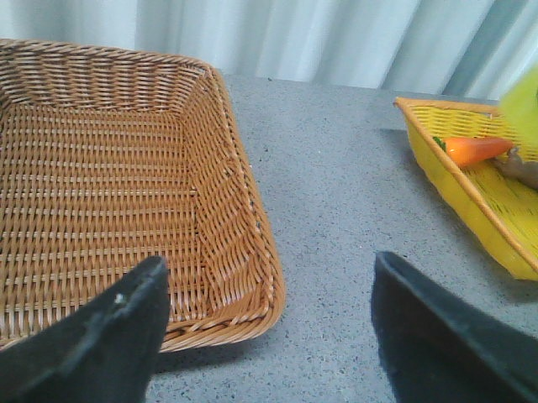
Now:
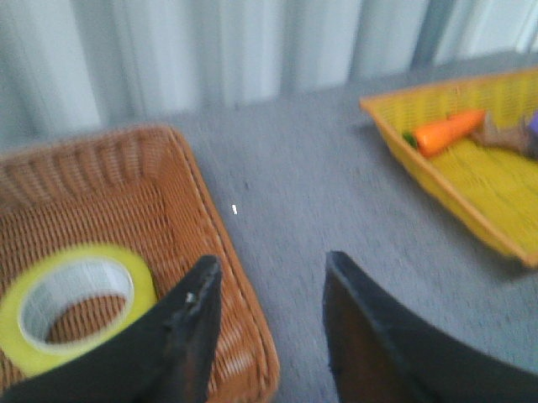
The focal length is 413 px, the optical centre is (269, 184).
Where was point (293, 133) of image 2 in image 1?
[321, 116]
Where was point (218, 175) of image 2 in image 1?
[241, 131]
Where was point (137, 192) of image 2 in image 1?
[158, 121]
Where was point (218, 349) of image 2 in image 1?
[214, 281]
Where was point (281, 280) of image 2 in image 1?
[286, 241]
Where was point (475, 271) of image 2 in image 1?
[479, 284]
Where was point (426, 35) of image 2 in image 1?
[464, 67]
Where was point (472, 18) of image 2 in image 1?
[510, 63]
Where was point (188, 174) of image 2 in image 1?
[221, 109]
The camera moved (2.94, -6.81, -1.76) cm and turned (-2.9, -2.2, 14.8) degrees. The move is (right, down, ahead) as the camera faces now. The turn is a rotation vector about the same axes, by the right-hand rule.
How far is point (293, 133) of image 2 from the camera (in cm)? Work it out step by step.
Match in image 1: (321, 116)
Lens distortion: small
With the camera's turn undone = (321, 116) rotated by (2.9, 2.2, -14.8) degrees = (315, 81)
Shift in y = 81 - 133 = -52 px
Pixels from centre = 81 - 184 = -103 px
Depth = (focal length × move down - pixels from centre × move ahead) / shift = (413 × (-6.81) - (-103) × (-1.76)) / (-52) = (-2812.53 - 181.28) / (-52) = -2993.81 / (-52) = 57.6 cm
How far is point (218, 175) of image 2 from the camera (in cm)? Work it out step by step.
Match in image 1: (241, 131)
Lens distortion: small
With the camera's turn undone = (241, 131) rotated by (2.9, 2.2, -14.8) degrees = (241, 117)
Shift in y = 117 - 175 = -58 px
Pixels from centre = 117 - 184 = -67 px
Depth = (focal length × move down - pixels from centre × move ahead) / shift = (413 × (-6.81) - (-67) × (-1.76)) / (-58) = (-2812.53 - 117.92) / (-58) = -2930.45 / (-58) = 50.5 cm
